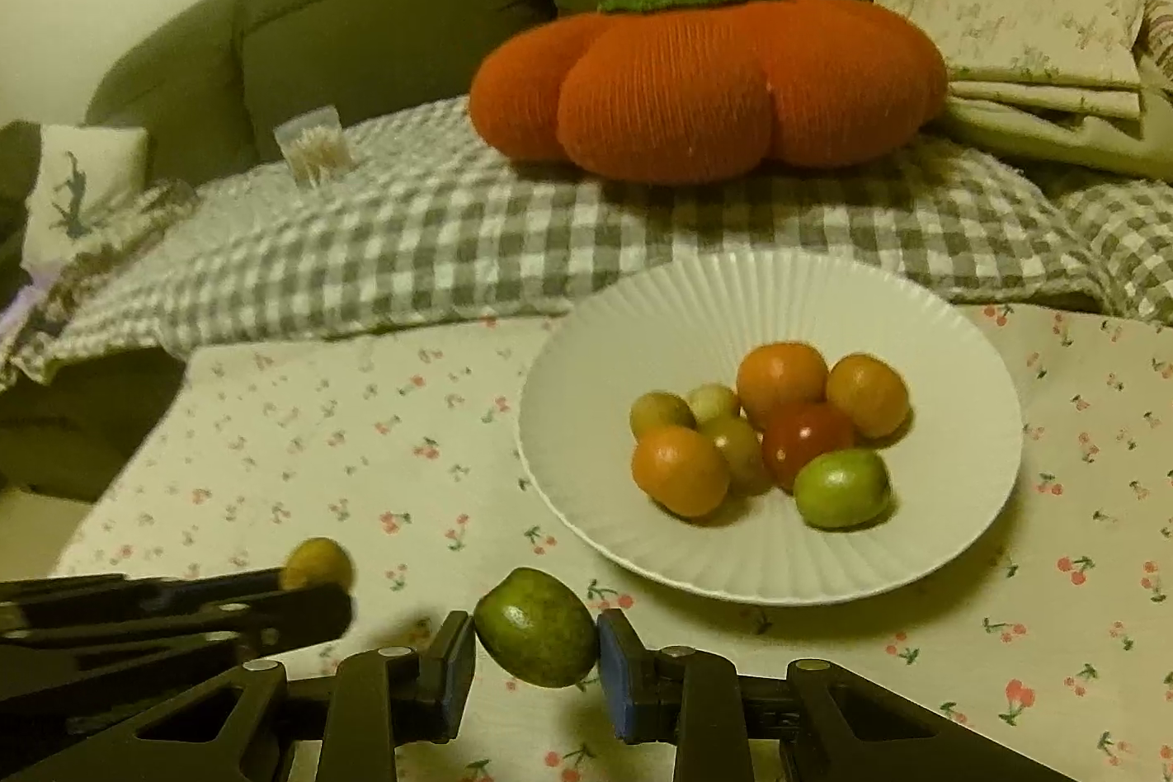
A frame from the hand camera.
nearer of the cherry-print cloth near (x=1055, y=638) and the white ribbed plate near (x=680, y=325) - the cherry-print cloth
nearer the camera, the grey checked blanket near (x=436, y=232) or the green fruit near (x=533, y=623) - the green fruit
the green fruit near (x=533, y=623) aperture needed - 2.8 cm
